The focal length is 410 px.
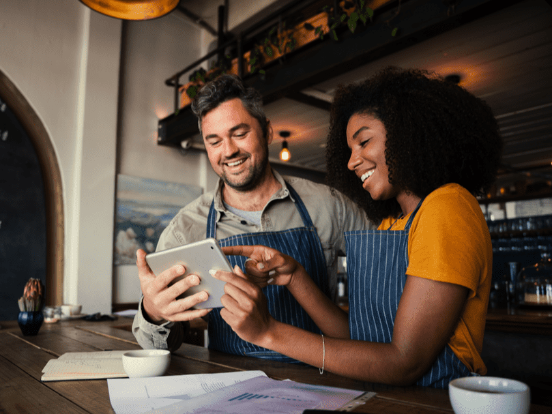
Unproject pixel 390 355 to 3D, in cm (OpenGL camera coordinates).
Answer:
(24, -32, -89)

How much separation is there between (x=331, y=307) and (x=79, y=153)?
3.55 m

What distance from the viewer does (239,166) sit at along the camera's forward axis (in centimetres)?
166

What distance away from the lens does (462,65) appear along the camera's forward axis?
3.42 meters

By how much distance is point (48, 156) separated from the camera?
3.89 meters

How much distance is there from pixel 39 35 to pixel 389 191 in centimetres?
410

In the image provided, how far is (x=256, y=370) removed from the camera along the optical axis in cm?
111

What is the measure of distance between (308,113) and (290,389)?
388 centimetres

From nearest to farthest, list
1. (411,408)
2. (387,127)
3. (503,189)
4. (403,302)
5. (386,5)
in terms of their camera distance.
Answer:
(411,408) → (403,302) → (387,127) → (386,5) → (503,189)

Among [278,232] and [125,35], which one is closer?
[278,232]

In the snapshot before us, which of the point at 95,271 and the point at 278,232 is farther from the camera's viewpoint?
the point at 95,271

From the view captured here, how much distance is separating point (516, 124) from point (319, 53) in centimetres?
321

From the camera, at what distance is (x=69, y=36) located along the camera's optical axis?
4.17 meters

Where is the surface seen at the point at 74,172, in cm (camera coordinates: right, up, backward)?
(-200, 34, -403)

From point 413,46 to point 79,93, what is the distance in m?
3.19

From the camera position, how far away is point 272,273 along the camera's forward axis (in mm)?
1255

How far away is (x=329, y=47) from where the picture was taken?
9.97 feet

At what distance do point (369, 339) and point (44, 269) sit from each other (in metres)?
3.56

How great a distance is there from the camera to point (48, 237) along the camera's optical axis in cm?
379

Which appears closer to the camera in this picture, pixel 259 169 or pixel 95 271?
pixel 259 169

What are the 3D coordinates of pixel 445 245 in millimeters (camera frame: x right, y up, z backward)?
(360, -81, -895)

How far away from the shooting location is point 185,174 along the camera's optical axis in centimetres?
509

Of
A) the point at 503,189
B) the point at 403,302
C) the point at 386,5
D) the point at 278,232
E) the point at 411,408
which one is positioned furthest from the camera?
the point at 503,189
